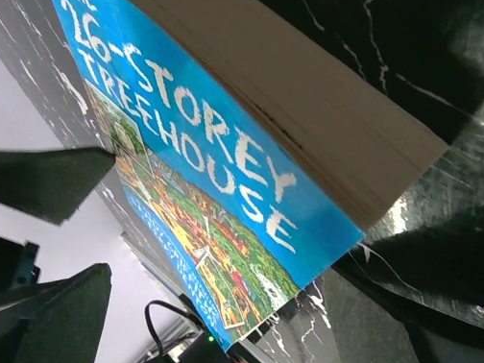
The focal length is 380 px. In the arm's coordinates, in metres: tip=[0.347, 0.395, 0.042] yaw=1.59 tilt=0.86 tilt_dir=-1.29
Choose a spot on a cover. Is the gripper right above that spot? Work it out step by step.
Cover: pixel (246, 228)
Going straight down, the gripper lands at: (231, 258)
Error right in the picture ≈ 0.005 m
Error up in the picture ≈ 0.032 m
Picture right, in the arm's axes = (cos(yaw), sin(yaw)) = (cos(1.59), sin(1.59)) = (-0.019, 1.000)
Picture up, in the arm's axes = (-sin(yaw), cos(yaw)) = (-1.000, -0.019)
Move = error right × picture right + error up × picture up = 0.005 × (-0.019, 1.000) + 0.032 × (-1.000, -0.019) = (-0.032, 0.004) m
Goal = tip + move = (0.347, 0.395) + (-0.032, 0.004) = (0.315, 0.399) m
Distance to move = √((-0.032)² + 0.004²) = 0.032 m
Lined up (within 0.02 m)? 0.032 ≥ 0.02, so no
